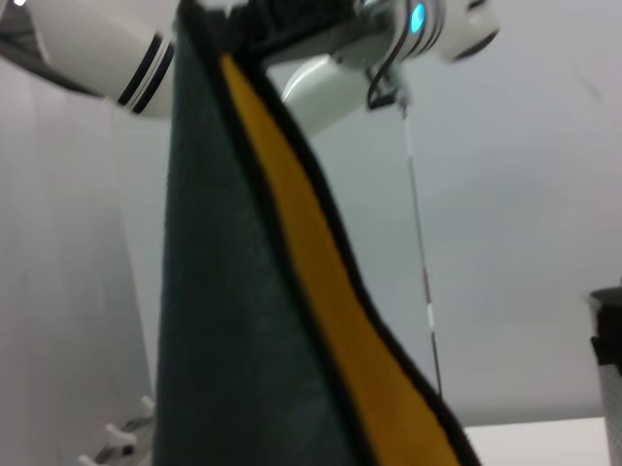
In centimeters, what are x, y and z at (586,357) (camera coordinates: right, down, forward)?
(35.0, 16.1, 77.3)

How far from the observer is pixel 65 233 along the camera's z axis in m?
2.861

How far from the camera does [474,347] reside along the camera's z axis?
793 millimetres

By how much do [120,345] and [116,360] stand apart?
0.288 feet

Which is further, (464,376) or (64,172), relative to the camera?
(64,172)

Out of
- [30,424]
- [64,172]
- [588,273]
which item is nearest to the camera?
[588,273]

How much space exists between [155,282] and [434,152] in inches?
16.89

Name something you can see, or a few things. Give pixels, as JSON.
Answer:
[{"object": "towel", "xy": [234, 321]}]

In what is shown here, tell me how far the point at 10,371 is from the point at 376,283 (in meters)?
2.085

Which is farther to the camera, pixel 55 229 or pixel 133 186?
pixel 55 229

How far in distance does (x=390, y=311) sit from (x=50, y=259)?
2.341 meters

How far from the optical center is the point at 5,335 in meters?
2.394

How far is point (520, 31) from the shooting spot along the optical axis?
29.25 inches

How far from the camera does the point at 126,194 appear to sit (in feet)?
2.745

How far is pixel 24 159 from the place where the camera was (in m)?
2.748

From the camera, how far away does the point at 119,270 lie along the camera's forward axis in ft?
10.292

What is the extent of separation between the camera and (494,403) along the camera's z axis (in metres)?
0.794

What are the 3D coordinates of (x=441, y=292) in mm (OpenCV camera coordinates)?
(168, 78, 793)
